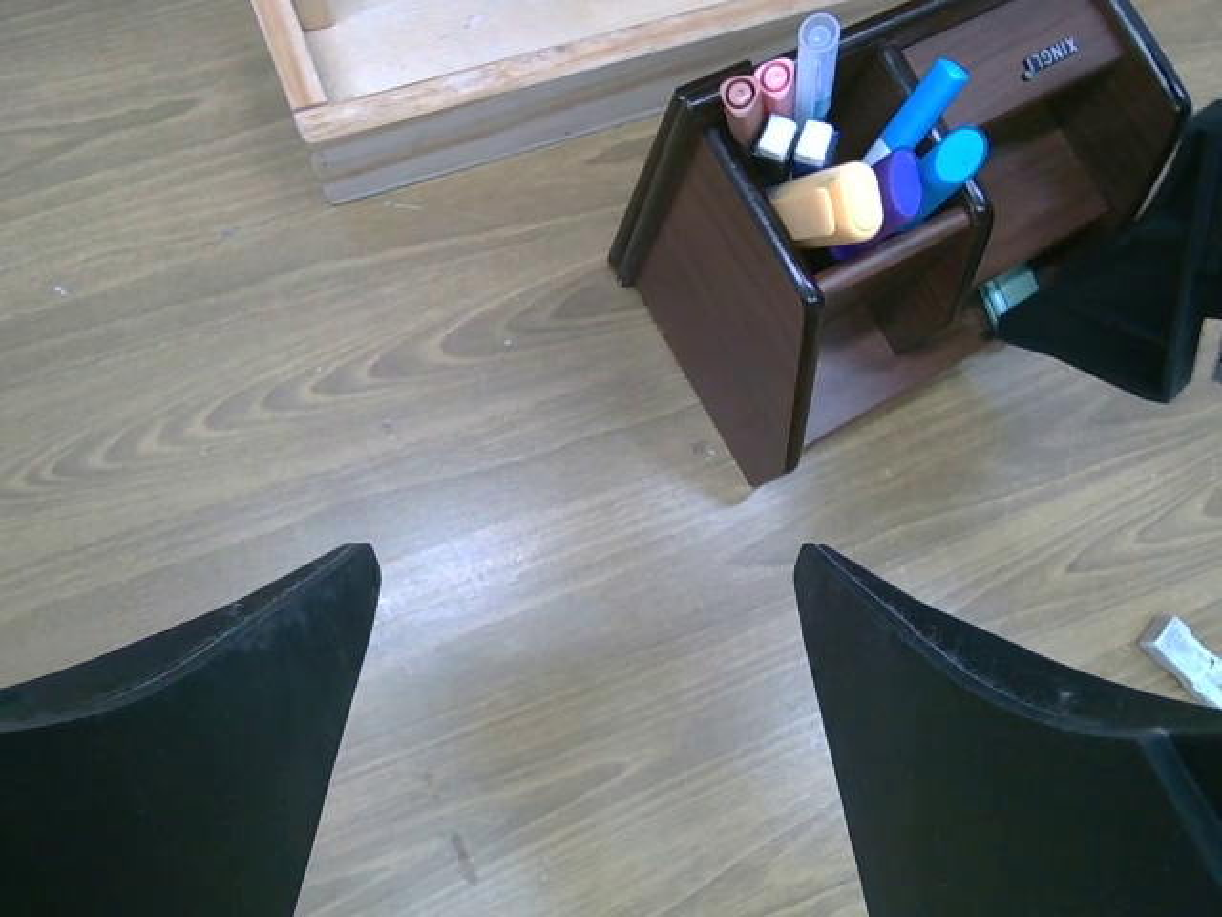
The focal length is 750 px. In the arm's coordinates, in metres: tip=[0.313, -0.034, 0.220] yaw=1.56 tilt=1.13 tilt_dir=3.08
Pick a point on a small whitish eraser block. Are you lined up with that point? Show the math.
Small whitish eraser block: at (816, 142)
Where the gripper would land if lowered straight down: (552, 618)
Error right in the image ≈ 0.076 m
Error up in the image ≈ 0.141 m
Image right, in the arm's axes = (cos(yaw), sin(yaw)) = (cos(1.56), sin(1.56)) = (0.011, 1.000)
Image up, in the arm's axes = (-sin(yaw), cos(yaw)) = (-1.000, 0.011)
Move = error right × image right + error up × image up = 0.076 × (0.011, 1.000) + 0.141 × (-1.000, 0.011) = (-0.140, 0.078) m
Goal = tip + move = (0.313, -0.034) + (-0.140, 0.078) = (0.173, 0.044) m
Length of the move = √((-0.140)² + 0.078²) = 0.160 m
Lined up (within 0.02 m)? 0.160 ≥ 0.02, so no
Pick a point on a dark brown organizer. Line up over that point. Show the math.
Dark brown organizer: at (791, 342)
Where the gripper would land if lowered straight down: (552, 618)
Error right in the image ≈ 0.079 m
Error up in the image ≈ 0.090 m
Image right, in the arm's axes = (cos(yaw), sin(yaw)) = (cos(1.56), sin(1.56)) = (0.011, 1.000)
Image up, in the arm's axes = (-sin(yaw), cos(yaw)) = (-1.000, 0.011)
Move = error right × image right + error up × image up = 0.079 × (0.011, 1.000) + 0.090 × (-1.000, 0.011) = (-0.089, 0.080) m
Goal = tip + move = (0.313, -0.034) + (-0.089, 0.080) = (0.224, 0.046) m
Length of the move = √((-0.089)² + 0.080²) = 0.120 m
Lined up before moving (within 0.02 m)? 0.120 ≥ 0.02, so no
